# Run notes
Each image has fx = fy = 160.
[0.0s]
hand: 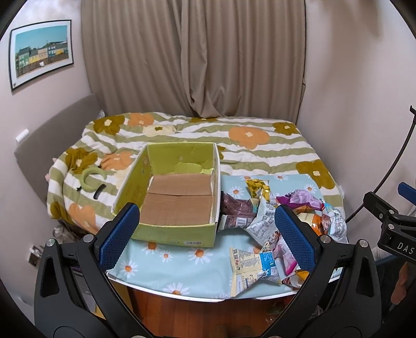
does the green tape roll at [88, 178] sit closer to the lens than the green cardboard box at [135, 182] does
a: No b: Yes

a

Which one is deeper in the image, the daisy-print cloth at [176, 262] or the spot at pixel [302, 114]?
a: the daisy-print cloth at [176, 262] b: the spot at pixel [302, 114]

b

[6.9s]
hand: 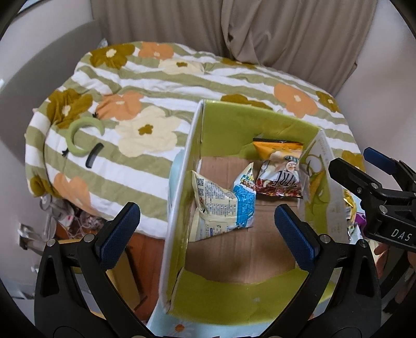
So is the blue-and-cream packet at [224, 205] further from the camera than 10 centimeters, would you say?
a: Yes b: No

a

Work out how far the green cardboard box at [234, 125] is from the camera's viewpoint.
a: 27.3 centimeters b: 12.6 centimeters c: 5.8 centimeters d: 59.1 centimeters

a

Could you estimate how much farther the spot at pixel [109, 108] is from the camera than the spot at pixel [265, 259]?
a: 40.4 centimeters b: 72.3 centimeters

a

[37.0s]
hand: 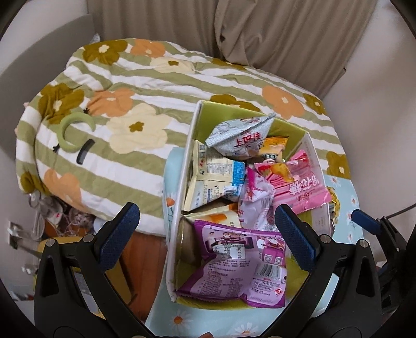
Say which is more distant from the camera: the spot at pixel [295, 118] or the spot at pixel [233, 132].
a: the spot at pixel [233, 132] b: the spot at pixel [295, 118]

b

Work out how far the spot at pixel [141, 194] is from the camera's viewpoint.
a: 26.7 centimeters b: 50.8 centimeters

b

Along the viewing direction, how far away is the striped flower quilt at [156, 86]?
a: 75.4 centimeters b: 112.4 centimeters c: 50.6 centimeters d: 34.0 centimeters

a

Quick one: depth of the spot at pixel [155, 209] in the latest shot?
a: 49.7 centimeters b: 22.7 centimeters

a

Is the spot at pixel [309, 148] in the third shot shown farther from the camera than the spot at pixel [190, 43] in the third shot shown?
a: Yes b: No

b

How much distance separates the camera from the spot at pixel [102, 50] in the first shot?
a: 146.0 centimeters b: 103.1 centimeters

b

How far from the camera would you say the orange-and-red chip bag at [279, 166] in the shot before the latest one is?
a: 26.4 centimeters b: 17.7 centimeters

a

